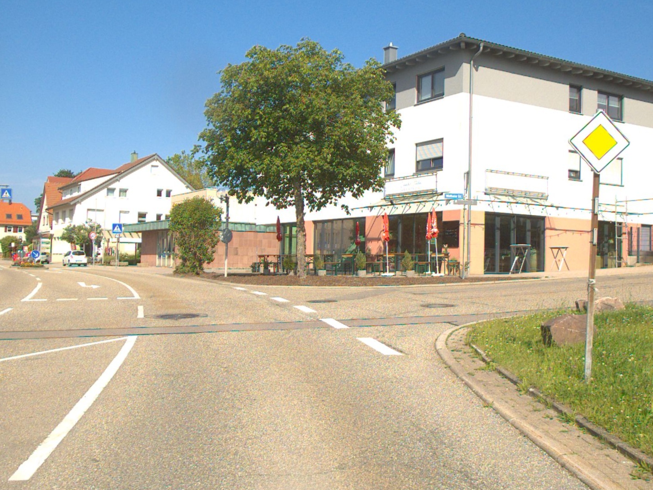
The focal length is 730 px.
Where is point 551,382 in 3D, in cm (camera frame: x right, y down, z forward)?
(215, 125, 701)

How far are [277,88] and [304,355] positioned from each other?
16.7m

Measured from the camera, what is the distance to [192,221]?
1362 inches

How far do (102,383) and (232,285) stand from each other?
64.9 feet

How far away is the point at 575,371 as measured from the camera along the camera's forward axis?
24.0ft

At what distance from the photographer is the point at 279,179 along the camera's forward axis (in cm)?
2707

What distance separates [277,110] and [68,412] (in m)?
19.7

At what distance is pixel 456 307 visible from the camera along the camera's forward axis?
16.8m

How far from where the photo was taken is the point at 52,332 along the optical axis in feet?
42.7

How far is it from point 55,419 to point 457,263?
20776mm

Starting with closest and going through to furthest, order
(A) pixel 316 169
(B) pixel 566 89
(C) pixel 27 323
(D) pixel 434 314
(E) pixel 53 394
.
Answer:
1. (E) pixel 53 394
2. (C) pixel 27 323
3. (D) pixel 434 314
4. (A) pixel 316 169
5. (B) pixel 566 89

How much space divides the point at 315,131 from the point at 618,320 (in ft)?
54.0

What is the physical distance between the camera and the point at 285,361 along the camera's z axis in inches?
376

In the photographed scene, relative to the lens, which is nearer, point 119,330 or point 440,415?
point 440,415

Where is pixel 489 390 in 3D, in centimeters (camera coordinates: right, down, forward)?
(165, 140, 742)

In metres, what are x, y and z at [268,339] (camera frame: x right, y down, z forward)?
(-0.92, 1.44, 11.67)

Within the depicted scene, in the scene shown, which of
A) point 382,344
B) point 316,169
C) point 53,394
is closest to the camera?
point 53,394

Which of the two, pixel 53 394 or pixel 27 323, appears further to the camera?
pixel 27 323

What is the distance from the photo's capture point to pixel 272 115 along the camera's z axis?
84.1ft

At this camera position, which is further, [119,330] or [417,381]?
[119,330]

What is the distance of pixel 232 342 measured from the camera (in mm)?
11332

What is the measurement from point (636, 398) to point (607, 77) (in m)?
30.5

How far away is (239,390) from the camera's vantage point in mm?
7670
